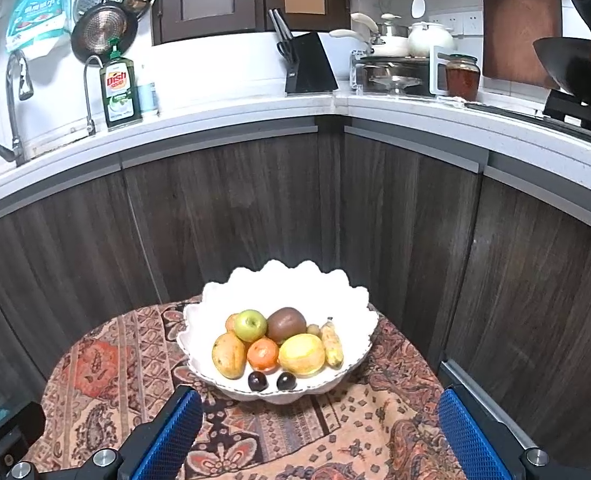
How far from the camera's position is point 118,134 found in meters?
0.514

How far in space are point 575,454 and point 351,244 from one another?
60.4cm

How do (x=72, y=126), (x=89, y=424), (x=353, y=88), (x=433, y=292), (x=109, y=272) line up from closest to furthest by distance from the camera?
1. (x=89, y=424)
2. (x=433, y=292)
3. (x=109, y=272)
4. (x=72, y=126)
5. (x=353, y=88)

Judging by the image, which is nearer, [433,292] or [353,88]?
[433,292]

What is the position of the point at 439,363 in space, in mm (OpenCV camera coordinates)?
(252, 210, 512)

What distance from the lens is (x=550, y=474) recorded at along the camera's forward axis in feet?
0.156

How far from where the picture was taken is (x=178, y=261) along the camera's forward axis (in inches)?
26.64

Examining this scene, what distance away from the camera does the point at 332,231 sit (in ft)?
2.604

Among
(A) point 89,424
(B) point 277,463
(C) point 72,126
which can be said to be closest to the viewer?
(B) point 277,463

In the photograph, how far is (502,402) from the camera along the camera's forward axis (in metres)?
0.378

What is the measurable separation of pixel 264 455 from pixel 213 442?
0.069 metres

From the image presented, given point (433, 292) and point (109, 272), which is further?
point (109, 272)

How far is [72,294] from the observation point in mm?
600

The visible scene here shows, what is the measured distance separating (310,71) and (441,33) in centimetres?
45.3

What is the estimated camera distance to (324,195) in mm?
748

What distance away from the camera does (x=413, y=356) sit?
42.3 cm

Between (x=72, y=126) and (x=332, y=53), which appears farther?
(x=332, y=53)

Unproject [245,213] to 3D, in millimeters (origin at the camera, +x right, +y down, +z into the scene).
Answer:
(-105, -58, 693)

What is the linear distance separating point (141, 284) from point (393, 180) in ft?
1.787

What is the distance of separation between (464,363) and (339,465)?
0.896 ft

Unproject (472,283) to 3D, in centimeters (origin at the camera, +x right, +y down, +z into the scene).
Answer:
(24.7, 5.4, 41.7)

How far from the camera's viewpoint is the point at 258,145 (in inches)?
25.37

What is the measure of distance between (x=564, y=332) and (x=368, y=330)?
0.259 meters
